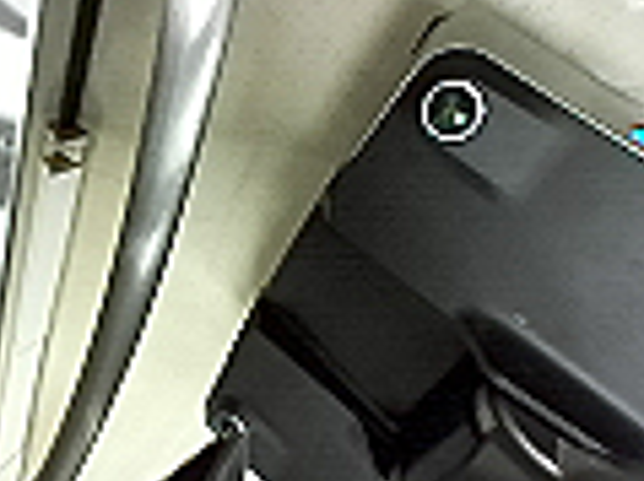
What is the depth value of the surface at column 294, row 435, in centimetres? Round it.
Maybe 67 centimetres.
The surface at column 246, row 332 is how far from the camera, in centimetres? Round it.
Somewhere near 66 centimetres.
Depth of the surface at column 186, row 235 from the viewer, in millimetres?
I'd estimate 963 millimetres.
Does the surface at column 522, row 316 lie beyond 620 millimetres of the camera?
no
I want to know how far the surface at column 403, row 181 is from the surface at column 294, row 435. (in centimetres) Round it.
They're about 40 centimetres apart.
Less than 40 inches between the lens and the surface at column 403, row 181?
yes
